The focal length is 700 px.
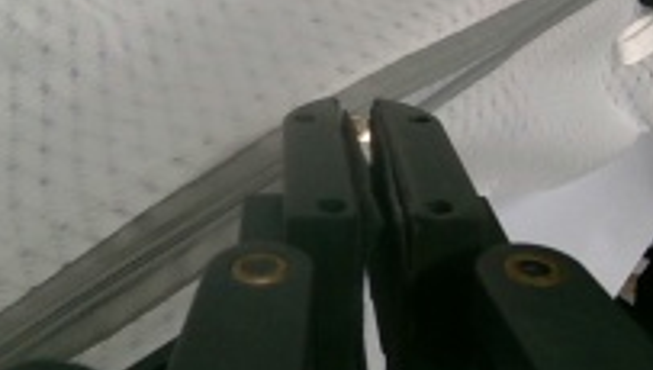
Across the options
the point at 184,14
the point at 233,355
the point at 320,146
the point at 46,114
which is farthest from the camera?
the point at 184,14

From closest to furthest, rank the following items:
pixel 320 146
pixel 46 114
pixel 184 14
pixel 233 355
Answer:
pixel 233 355
pixel 320 146
pixel 46 114
pixel 184 14

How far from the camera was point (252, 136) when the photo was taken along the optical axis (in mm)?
155

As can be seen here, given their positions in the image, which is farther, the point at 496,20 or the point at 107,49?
the point at 496,20

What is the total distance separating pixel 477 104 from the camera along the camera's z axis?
20.5 cm

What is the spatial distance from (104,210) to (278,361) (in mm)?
85

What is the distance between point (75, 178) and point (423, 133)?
0.071 m

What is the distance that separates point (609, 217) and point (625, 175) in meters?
0.027

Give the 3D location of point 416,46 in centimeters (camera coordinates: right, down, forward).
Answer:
(2.3, -3.5, 17.4)

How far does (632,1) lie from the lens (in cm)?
22.5

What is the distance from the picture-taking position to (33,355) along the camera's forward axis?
0.397 ft

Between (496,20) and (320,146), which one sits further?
(496,20)

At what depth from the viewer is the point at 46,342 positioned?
0.405 feet

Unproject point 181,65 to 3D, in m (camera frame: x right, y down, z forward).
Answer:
(-0.034, -0.028, 0.159)

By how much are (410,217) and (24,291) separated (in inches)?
3.00

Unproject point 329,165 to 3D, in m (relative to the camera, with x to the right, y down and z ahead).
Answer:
(0.000, -0.003, 0.094)

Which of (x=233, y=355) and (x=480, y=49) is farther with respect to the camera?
(x=480, y=49)

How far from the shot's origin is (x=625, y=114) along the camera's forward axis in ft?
0.828

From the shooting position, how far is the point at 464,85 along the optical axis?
0.197 metres

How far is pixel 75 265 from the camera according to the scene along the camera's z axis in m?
0.130

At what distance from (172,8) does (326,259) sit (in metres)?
0.102

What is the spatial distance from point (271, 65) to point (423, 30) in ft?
0.133

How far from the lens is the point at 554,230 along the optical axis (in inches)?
11.47
